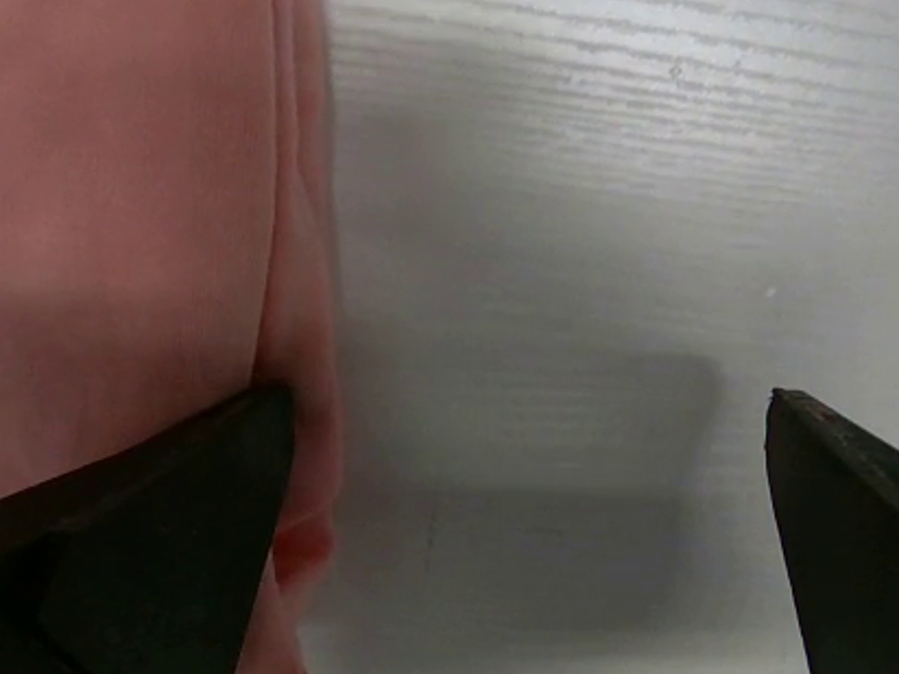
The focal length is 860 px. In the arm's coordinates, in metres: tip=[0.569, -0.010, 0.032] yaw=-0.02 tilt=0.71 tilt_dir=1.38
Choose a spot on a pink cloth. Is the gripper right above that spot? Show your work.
Pink cloth: pixel (103, 249)
Spot straight below the gripper: (516, 382)
Error right in the picture ~ -0.069 m
Error up in the picture ~ 0.029 m
Picture right, in the arm's axes = (cos(yaw), sin(yaw)) = (cos(-0.02), sin(-0.02)) = (1.000, -0.020)
Picture up, in the arm's axes = (-sin(yaw), cos(yaw)) = (0.020, 1.000)
Move = error right * picture right + error up * picture up = -0.069 * (1.000, -0.020) + 0.029 * (0.020, 1.000) = (-0.068, 0.030) m
Goal = tip + move = (0.569, -0.010) + (-0.068, 0.030) = (0.501, 0.020) m
Distance to move = sqrt((-0.068)**2 + 0.030**2) = 0.074 m
Lined up (within 0.02 m)? 0.074 >= 0.02, so no
